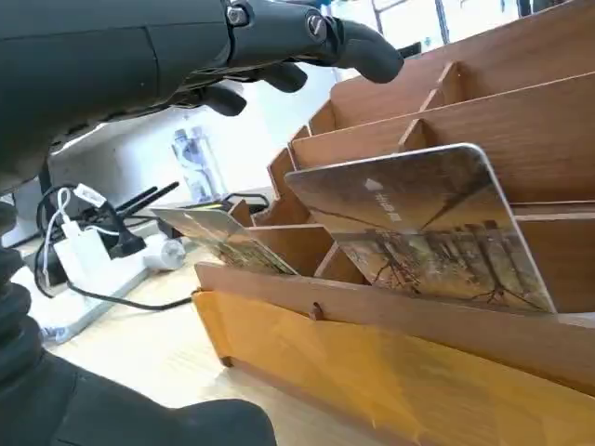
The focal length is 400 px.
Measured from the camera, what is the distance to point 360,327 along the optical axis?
140 millimetres

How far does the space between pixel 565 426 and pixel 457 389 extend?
29 mm

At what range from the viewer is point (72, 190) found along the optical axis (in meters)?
0.471

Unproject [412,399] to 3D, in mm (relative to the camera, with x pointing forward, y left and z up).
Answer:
(136, -40, -61)

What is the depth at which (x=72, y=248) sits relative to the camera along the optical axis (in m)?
0.415

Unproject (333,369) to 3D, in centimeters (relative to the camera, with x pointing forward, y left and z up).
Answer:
(16.5, -1.5, -6.1)

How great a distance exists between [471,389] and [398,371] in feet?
0.087

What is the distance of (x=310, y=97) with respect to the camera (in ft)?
2.040

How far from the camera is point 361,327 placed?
14.0 centimetres

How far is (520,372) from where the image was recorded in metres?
0.100

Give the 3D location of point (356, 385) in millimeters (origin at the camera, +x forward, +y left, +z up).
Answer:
(157, -24, -65)

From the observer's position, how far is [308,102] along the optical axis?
620 millimetres

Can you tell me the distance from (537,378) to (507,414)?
0.062 ft

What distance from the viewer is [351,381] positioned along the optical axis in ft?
0.521

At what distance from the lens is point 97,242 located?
1.451ft

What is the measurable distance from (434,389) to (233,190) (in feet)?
2.738
